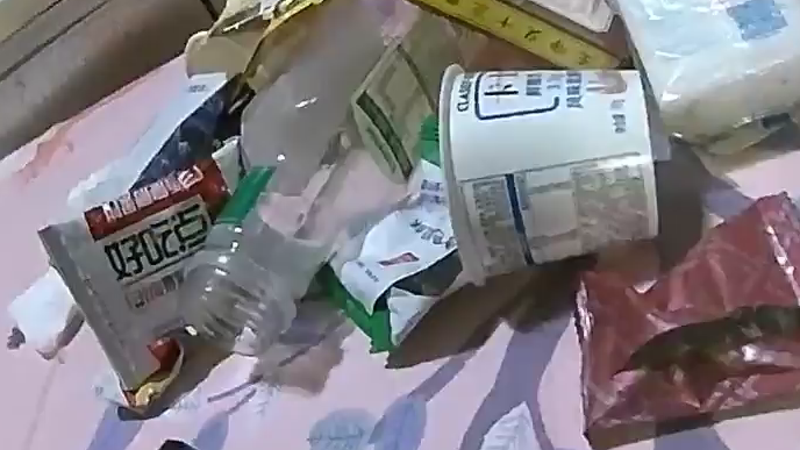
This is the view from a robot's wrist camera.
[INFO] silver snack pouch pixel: (136, 254)
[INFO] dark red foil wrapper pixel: (728, 326)
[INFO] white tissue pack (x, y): (715, 11)
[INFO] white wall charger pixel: Not in view.
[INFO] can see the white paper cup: Yep.
